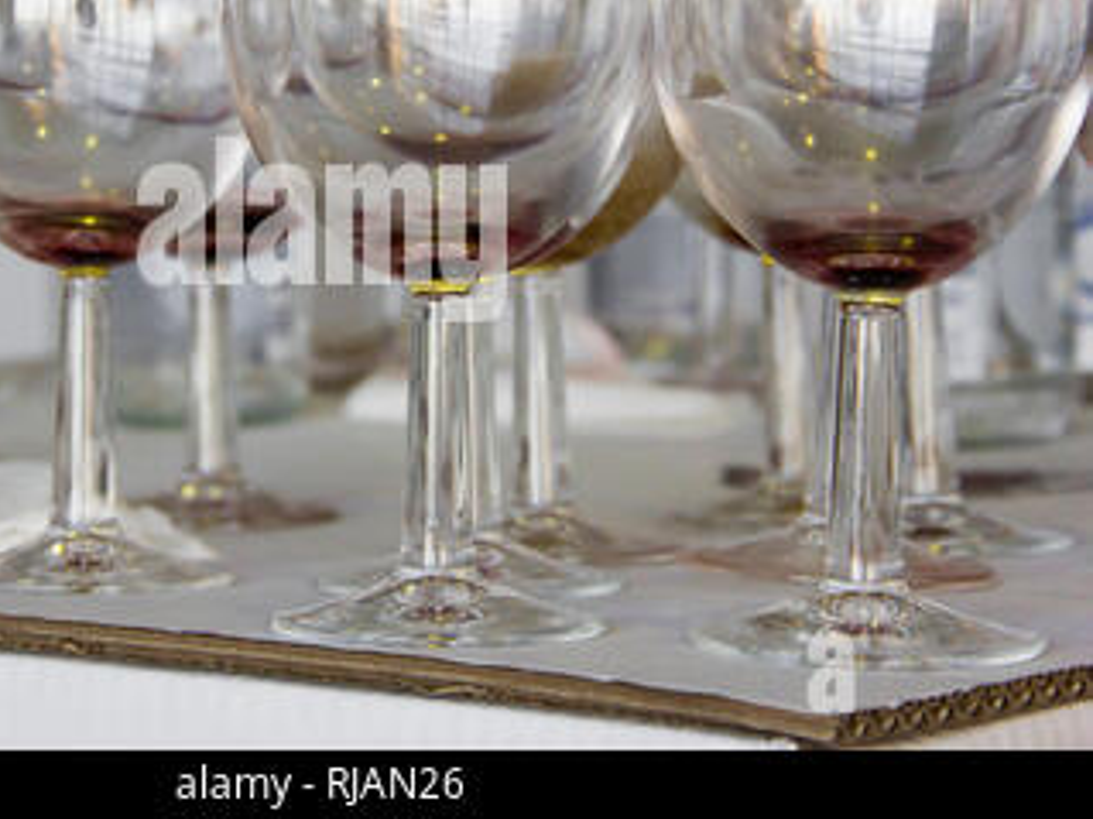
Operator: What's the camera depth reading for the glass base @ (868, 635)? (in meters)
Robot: Approx. 0.715 meters
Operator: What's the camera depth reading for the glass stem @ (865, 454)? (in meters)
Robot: Approx. 0.732 meters
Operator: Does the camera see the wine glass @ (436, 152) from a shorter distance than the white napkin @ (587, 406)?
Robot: Yes
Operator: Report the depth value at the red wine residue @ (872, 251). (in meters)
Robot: Approx. 0.724 meters
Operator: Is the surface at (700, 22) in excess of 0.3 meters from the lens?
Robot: Yes
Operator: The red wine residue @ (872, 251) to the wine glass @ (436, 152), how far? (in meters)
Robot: Approx. 0.077 meters
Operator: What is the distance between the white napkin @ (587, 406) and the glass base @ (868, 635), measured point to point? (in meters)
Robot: Approx. 0.339 meters
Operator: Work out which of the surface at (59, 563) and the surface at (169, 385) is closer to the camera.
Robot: The surface at (59, 563)
